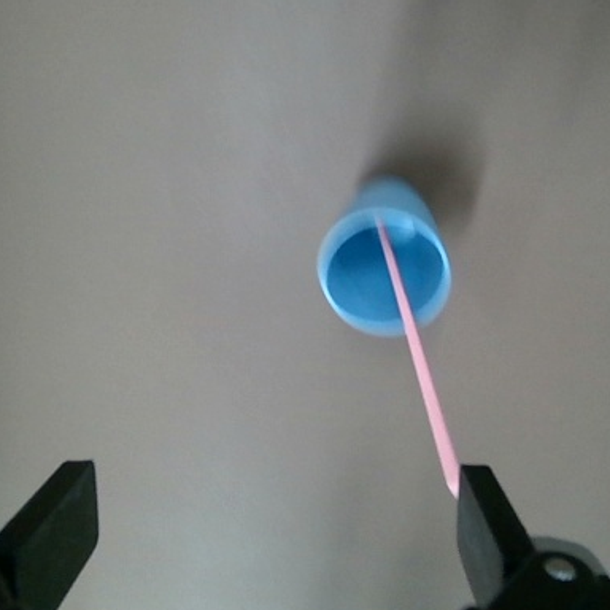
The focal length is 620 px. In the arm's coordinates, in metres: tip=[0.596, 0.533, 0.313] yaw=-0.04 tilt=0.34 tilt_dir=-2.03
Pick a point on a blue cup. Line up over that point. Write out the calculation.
Blue cup: pixel (355, 275)
Going straight down, the gripper lands at: (367, 156)
Gap right in the picture ≈ -0.003 m
Gap up in the picture ≈ -0.068 m
Picture right, in the arm's axes = (cos(yaw), sin(yaw)) = (cos(-0.04), sin(-0.04)) = (0.999, -0.040)
Picture up, in the arm's axes = (-sin(yaw), cos(yaw)) = (0.040, 0.999)
Move = gap right * picture right + gap up * picture up = -0.003 * (0.999, -0.040) + (-0.068) * (0.040, 0.999) = (-0.006, -0.068) m
Goal = tip + move = (0.596, 0.533) + (-0.006, -0.068) = (0.590, 0.465) m
Length of the move = sqrt((-0.006)^2 + (-0.068)^2) = 0.068 m
Lined up before the move (within 0.02 m)? 0.068 >= 0.02, so no
